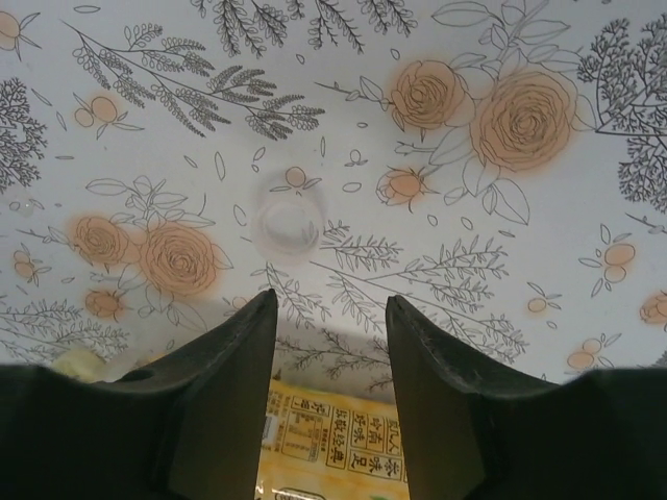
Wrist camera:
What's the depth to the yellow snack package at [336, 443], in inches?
Approx. 7.5 inches.
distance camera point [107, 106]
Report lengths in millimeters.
Approx. 180 millimeters.
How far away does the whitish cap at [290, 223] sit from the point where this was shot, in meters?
Approx. 0.195 meters.
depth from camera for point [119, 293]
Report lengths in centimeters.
Approx. 22.2 centimeters.
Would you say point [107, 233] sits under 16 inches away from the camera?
Yes.
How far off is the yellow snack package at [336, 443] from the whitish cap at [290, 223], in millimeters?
Approx. 105 millimeters.
